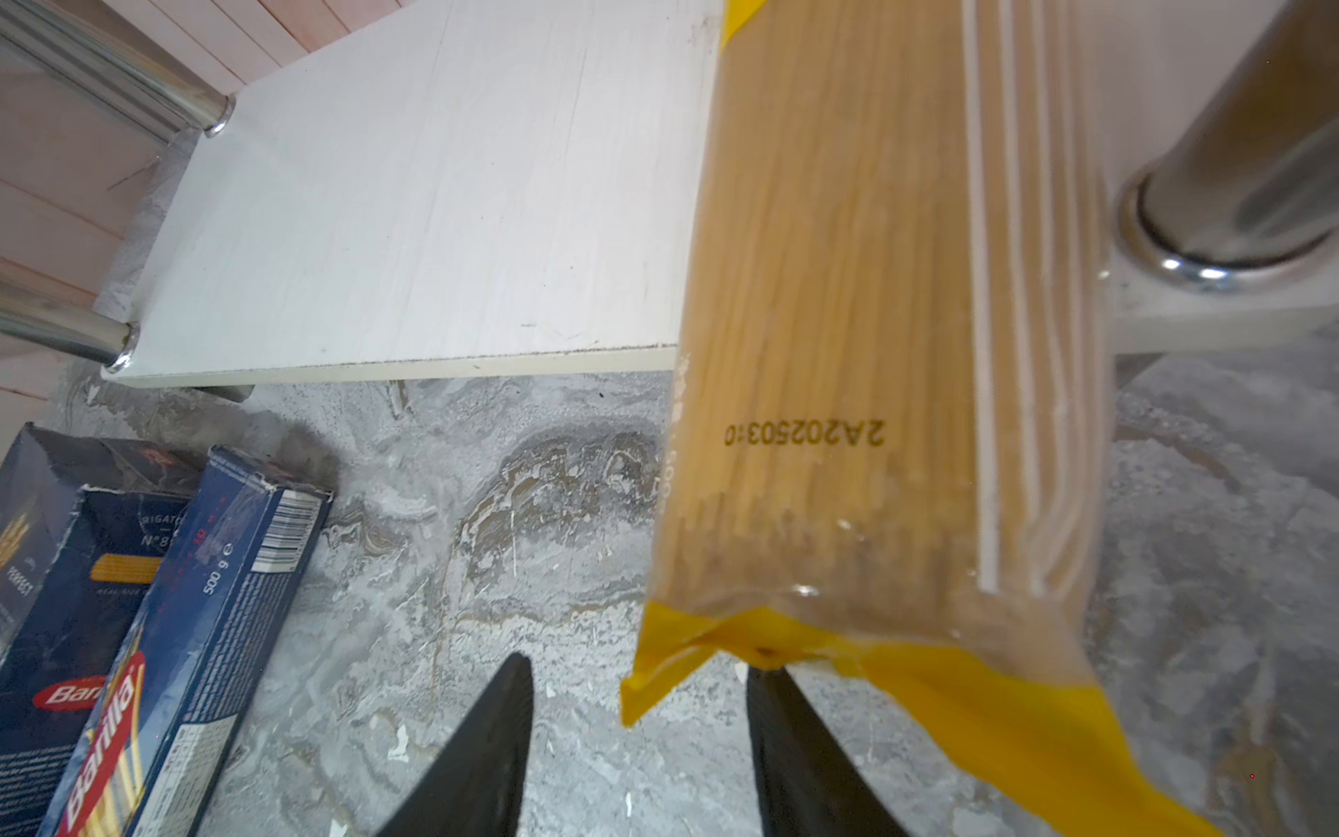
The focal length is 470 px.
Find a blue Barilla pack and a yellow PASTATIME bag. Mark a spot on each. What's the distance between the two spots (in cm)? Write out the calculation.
Blue Barilla pack: pixel (146, 762), depth ≈ 21.7 cm
Yellow PASTATIME bag: pixel (890, 425), depth ≈ 7.9 cm
Difference across the image ≈ 31.1 cm
Depth difference = 21.7 - 7.9 = 13.8 cm
Total distance = √(difference across the image² + depth difference²) = √(31.1² + 13.8²) = 34.0 cm
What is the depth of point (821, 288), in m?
0.092
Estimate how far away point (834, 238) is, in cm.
9.4
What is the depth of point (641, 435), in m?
0.200
